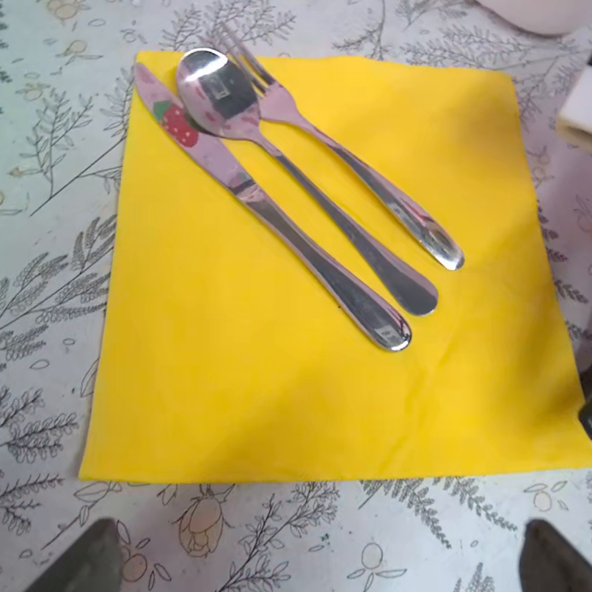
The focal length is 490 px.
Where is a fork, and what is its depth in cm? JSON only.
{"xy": [278, 103], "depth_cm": 25.5}
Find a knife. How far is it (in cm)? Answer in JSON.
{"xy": [370, 311], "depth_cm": 21.9}
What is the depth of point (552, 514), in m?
0.20
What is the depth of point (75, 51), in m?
0.26
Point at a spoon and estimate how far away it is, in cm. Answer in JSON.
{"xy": [214, 88], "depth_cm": 23.3}
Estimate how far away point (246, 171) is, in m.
0.24
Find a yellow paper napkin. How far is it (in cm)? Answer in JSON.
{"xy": [243, 387], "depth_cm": 20.4}
